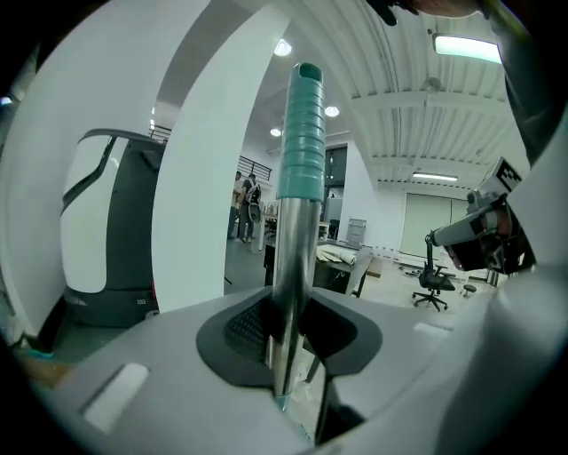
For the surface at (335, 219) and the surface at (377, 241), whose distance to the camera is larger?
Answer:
The surface at (335, 219).
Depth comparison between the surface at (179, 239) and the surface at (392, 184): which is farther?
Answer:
The surface at (392, 184).
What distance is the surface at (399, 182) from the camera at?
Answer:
12.6 ft.
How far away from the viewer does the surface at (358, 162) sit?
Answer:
15.8 ft.
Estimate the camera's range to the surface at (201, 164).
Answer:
1.0 ft.
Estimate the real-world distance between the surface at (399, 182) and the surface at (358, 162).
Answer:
6.0 ft.
